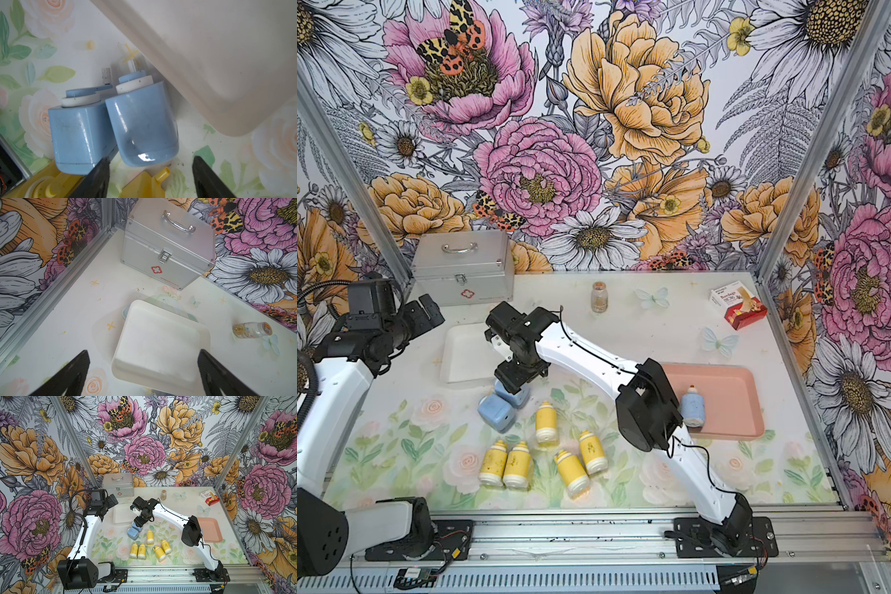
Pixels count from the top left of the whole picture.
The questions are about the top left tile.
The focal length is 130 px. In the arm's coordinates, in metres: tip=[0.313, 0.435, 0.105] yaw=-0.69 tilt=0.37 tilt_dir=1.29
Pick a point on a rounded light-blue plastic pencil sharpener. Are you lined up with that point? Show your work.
Rounded light-blue plastic pencil sharpener: at (142, 123)
Spot straight below the gripper: (154, 150)
Error right in the image ~ -0.010 m
Error up in the image ~ 0.020 m
Image right, in the arm's axes = (cos(yaw), sin(yaw)) = (cos(-0.69), sin(-0.69)) = (0.771, -0.637)
Image up, in the arm's axes = (-sin(yaw), cos(yaw)) = (0.637, 0.771)
Move = error right * image right + error up * image up = -0.010 * (0.771, -0.637) + 0.020 * (0.637, 0.771) = (0.005, 0.022) m
Goal = tip + move = (0.313, 0.435) + (0.005, 0.022) = (0.318, 0.457) m
Length of the move = sqrt(0.005**2 + 0.022**2) = 0.023 m
Lined up (within 0.02 m)? 0.023 >= 0.02, so no
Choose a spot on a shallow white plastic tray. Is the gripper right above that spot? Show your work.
Shallow white plastic tray: at (229, 48)
Spot straight below the gripper: (154, 150)
Error right in the image ~ 0.081 m
Error up in the image ~ 0.087 m
Image right, in the arm's axes = (cos(yaw), sin(yaw)) = (cos(-0.69), sin(-0.69)) = (0.771, -0.637)
Image up, in the arm's axes = (-sin(yaw), cos(yaw)) = (0.637, 0.771)
Move = error right * image right + error up * image up = 0.081 * (0.771, -0.637) + 0.087 * (0.637, 0.771) = (0.118, 0.015) m
Goal = tip + move = (0.313, 0.435) + (0.118, 0.015) = (0.431, 0.450) m
Length of the move = sqrt(0.118**2 + 0.015**2) = 0.119 m
Lined up (within 0.02 m)? 0.119 >= 0.02, so no
